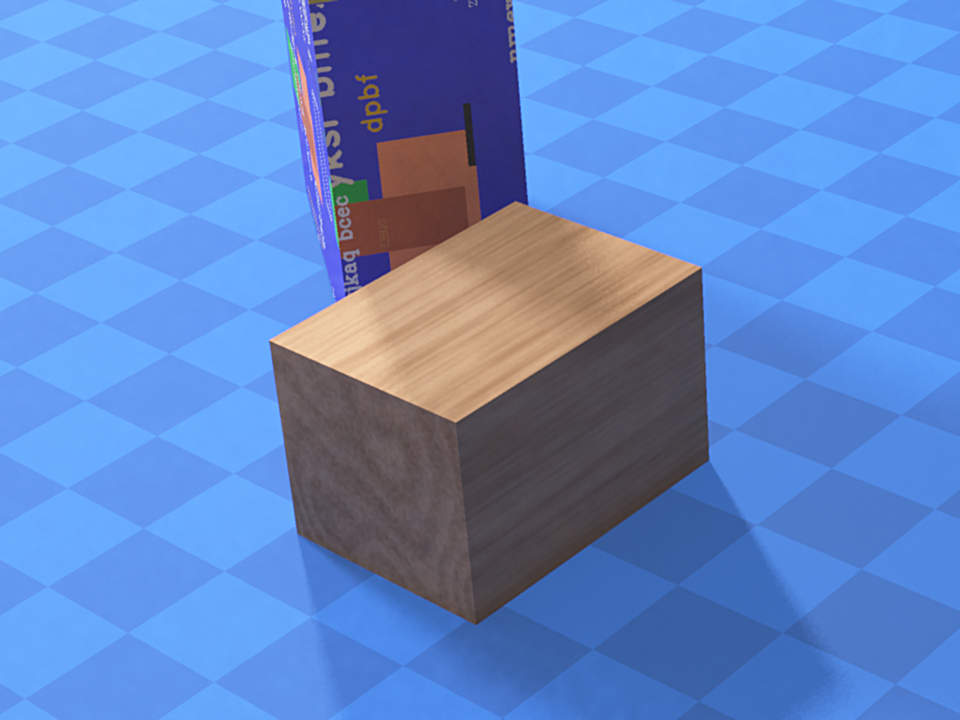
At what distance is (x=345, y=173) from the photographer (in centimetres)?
45.4

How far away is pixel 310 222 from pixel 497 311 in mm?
133

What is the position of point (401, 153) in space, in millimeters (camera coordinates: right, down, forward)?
(-15, -39, 454)

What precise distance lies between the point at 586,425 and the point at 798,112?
0.591ft

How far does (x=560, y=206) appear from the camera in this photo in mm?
535

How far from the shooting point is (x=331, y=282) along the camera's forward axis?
0.507 meters

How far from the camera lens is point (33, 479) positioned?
0.455m

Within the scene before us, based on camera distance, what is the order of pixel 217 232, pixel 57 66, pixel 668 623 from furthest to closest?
pixel 57 66, pixel 217 232, pixel 668 623

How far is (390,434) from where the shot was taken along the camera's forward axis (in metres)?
0.398

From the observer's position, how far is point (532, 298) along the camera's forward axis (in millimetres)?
417

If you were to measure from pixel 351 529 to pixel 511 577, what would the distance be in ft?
0.101

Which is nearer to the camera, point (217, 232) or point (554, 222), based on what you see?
point (554, 222)

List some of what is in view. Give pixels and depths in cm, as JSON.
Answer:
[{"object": "block", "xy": [494, 406], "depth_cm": 39.0}]

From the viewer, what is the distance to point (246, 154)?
57.1 cm

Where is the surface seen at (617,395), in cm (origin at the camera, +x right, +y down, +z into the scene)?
(2.4, 0.6, 41.5)

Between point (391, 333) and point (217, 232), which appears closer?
point (391, 333)

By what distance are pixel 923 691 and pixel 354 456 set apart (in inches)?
4.04

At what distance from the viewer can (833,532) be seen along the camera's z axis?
0.420m
